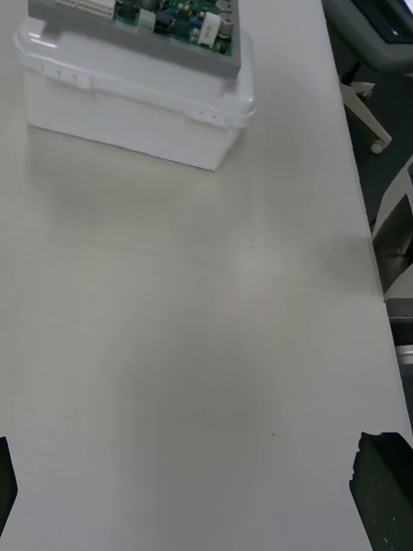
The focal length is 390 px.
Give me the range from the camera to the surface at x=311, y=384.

16.0 inches or so.

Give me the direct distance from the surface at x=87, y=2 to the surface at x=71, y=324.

approx 11.2 inches

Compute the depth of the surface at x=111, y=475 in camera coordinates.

Around 12.1 inches.

